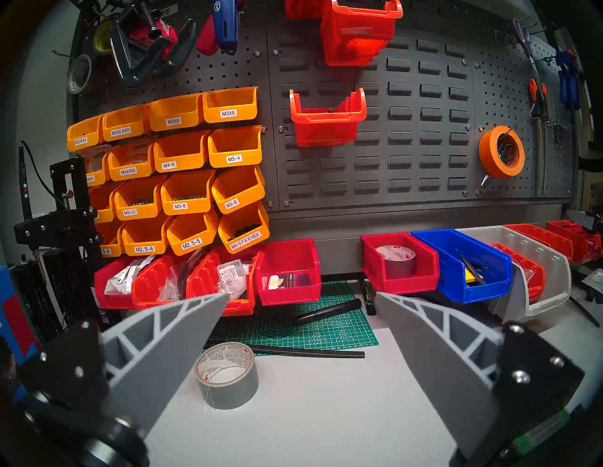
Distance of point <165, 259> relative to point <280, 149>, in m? 0.321
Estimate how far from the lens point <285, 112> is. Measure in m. 0.442
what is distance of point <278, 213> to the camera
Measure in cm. 50.1
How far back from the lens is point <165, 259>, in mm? 433
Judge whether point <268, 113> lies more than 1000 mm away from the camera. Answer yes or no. no
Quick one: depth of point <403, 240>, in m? 0.489
